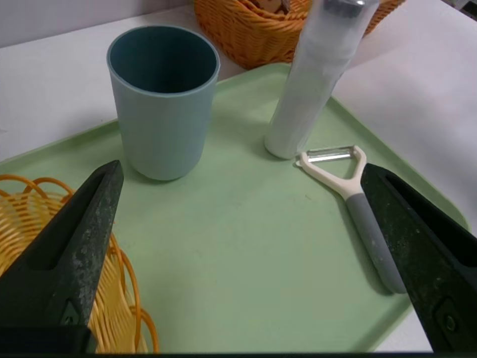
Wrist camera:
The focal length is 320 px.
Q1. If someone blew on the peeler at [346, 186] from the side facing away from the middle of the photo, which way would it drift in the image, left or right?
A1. left

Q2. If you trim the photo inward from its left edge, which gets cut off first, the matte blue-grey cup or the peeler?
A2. the matte blue-grey cup

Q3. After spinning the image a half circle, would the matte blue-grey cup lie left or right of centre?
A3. right

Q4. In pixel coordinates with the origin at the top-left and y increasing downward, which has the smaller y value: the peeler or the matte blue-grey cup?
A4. the matte blue-grey cup

